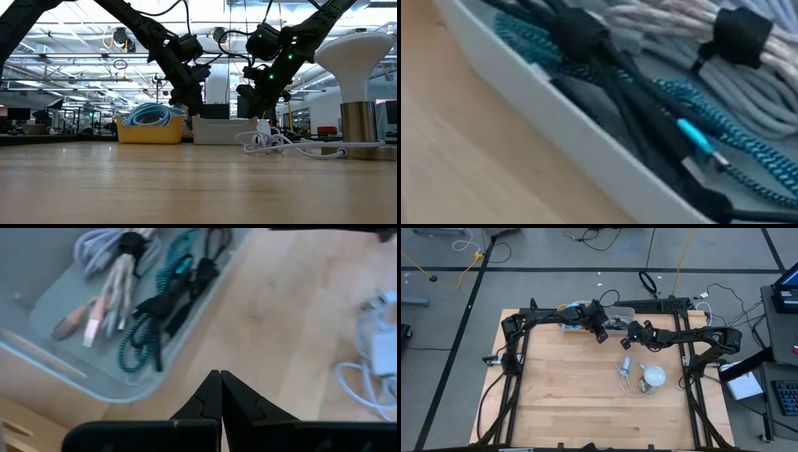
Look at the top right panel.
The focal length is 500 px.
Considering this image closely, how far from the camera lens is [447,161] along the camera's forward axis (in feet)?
0.68

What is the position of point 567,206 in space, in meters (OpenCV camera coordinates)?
(-0.012, 0.037, 0.195)

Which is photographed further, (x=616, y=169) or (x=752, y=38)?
(x=752, y=38)

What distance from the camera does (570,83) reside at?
0.21m

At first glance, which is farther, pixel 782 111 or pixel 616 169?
pixel 782 111

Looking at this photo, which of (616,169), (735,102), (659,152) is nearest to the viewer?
(616,169)

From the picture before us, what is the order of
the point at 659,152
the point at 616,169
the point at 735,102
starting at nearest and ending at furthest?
the point at 616,169 → the point at 659,152 → the point at 735,102

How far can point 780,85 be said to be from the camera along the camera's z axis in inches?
7.67

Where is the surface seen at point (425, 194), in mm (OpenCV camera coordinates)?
(-66, 32, 200)

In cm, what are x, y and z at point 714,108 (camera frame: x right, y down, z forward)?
(4.4, -0.2, 18.8)

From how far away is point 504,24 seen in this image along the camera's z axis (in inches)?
8.31

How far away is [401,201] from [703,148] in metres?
0.12

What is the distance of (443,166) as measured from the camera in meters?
0.21

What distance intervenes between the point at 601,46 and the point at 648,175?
6.8 centimetres

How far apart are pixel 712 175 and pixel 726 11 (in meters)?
0.06

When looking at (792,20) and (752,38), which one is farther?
(792,20)

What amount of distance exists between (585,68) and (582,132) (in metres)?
0.05

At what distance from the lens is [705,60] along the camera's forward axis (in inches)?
8.10

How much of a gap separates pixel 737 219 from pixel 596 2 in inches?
4.46

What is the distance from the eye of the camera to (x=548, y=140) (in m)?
0.21

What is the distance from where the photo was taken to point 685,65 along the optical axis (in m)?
0.21

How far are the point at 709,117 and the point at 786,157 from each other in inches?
1.53

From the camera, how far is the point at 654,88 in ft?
0.60
